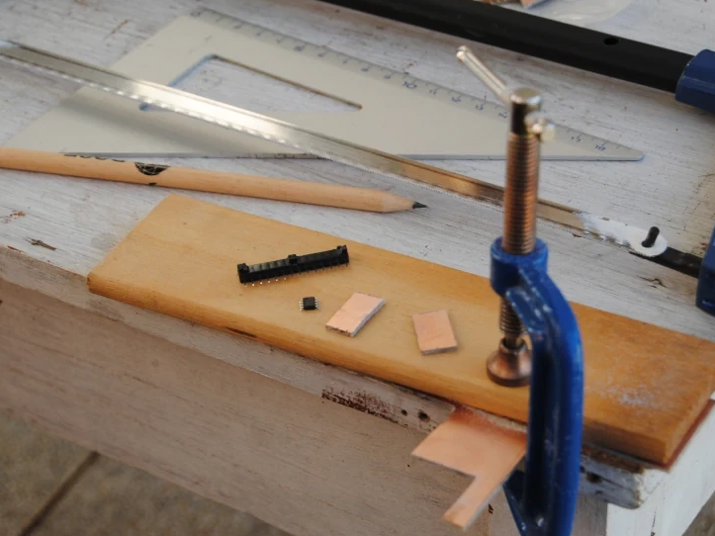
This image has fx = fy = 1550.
Work out how long the light wood plank seen at 390,348 is.
19.7 centimetres.
Guess how far the light wood plank seen at 390,348 is from the lens.
49.3 centimetres.
Which is at less depth: the clamp screw seen at 519,227 or the wooden pencil?
The clamp screw.
